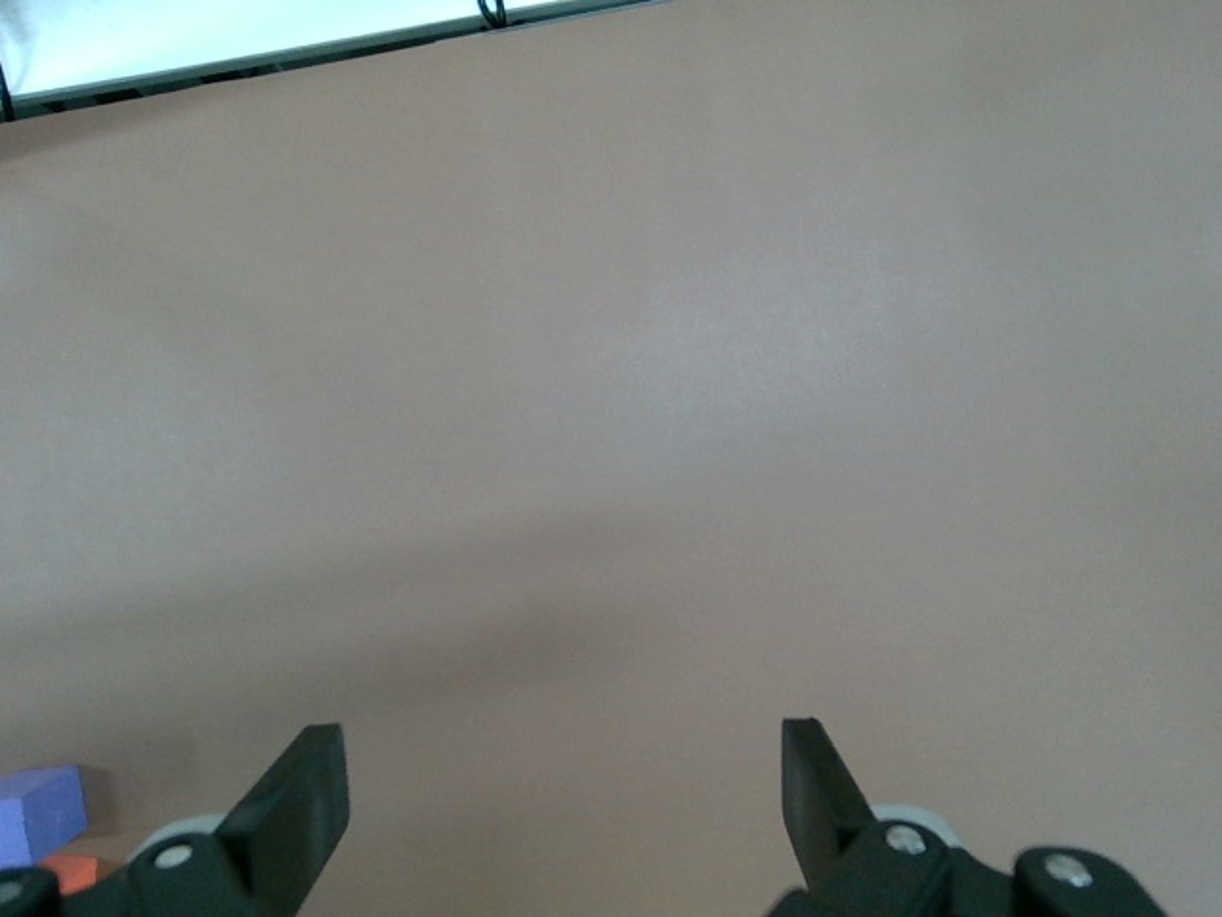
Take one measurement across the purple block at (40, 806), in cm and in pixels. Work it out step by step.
Actual size ≈ 6.7 cm
Opposite edges: (37, 770), (45, 856)
Size in the image = √((45 - 37)² + (856 - 770)²) = 86 px
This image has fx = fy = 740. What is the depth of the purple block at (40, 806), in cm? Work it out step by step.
Depth = focal length × actual size / size in the image = 740 × 6.7 / 86 = 57.7 cm
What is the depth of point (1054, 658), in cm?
62.5
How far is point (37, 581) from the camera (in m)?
0.644
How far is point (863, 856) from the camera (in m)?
0.105
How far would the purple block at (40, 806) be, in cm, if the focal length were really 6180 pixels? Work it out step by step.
Depth = focal length × actual size / size in the image = 6180 × 6.7 / 86 = 481.5 cm
